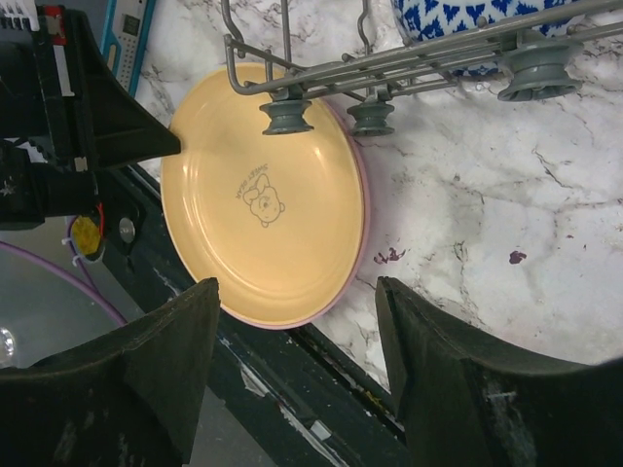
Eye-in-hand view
Prompt: distance from the point at column 484, row 77 to the point at column 223, row 434 in centimetres? Reply in plain English.
Response: distance from the point at column 484, row 77 to the point at column 223, row 434 is roughly 40.6 cm

Prompt: Looking at this photo, what's the depth of the point at column 316, row 181 in centimetres? Reply in plain English.
Response: The camera is separated from the point at column 316, row 181 by 28.2 cm.

Prompt: If you stretched a string from the point at column 45, row 171 straight to the point at column 316, row 181, how long would it be in centimetres? Reply in plain English.
Response: The estimated distance from the point at column 316, row 181 to the point at column 45, row 171 is 31.7 cm.

Prompt: Is the point at column 484, row 77 farther from the camera than the point at column 162, row 369? Yes or no?
Response: Yes

Prompt: what depth is the point at column 45, row 171 at
(Unit: centimetres) Reply in plain English.
Response: Judging by eye, the point at column 45, row 171 is 40.5 cm from the camera.

Prompt: What distance separates the point at column 578, row 68 from the point at column 382, row 220 in centimetres? Reply in plain English.
Response: The estimated distance from the point at column 382, row 220 to the point at column 578, row 68 is 14.3 cm.

Prompt: Is the point at column 223, row 434 at less than 20 cm from the camera? Yes or no?
Response: No

Prompt: I'd like the distance from the camera to the point at column 578, row 68. (Unit: centimetres) Reply in plain English.
Response: The point at column 578, row 68 lies at roughly 20.3 cm from the camera.

